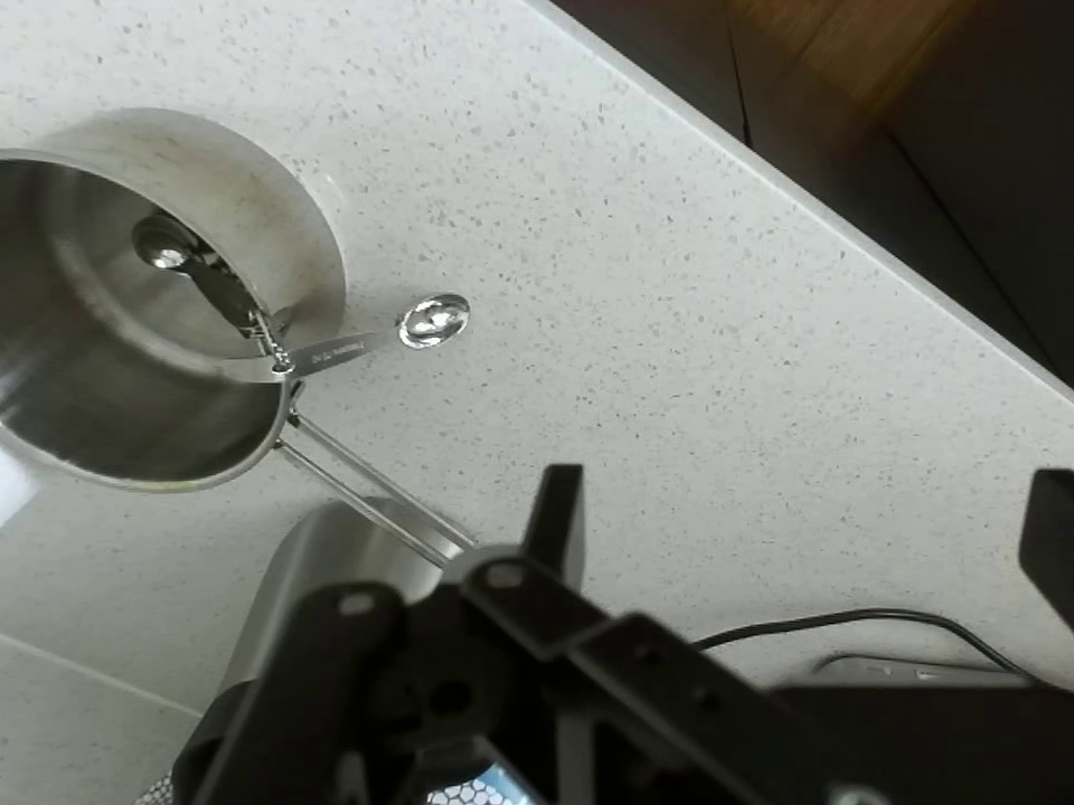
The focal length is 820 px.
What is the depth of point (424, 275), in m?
0.45
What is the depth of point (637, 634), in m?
0.09
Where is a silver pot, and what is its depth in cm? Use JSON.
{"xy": [84, 344], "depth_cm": 44.2}
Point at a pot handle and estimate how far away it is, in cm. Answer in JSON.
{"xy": [308, 428], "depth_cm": 50.3}
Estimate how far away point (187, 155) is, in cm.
36.2
